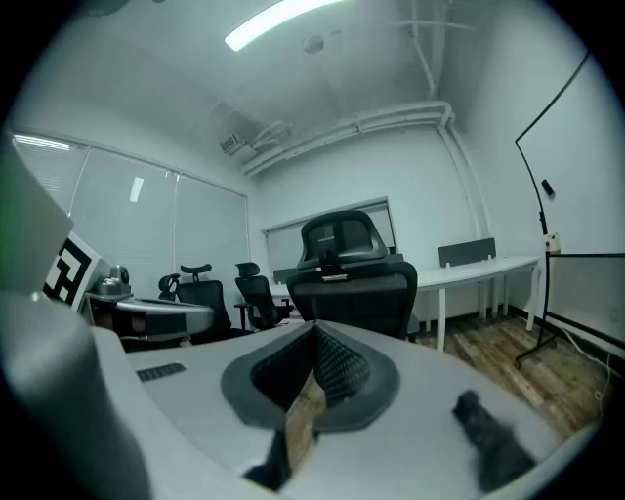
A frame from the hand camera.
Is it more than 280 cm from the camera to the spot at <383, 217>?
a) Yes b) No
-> b
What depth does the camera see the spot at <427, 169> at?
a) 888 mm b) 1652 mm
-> b
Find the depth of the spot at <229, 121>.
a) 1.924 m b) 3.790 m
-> a
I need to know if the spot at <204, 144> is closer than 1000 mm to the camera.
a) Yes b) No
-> b
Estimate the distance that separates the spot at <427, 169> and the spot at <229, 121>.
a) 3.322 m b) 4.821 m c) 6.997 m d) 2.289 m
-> a
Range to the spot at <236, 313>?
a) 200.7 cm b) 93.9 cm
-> a
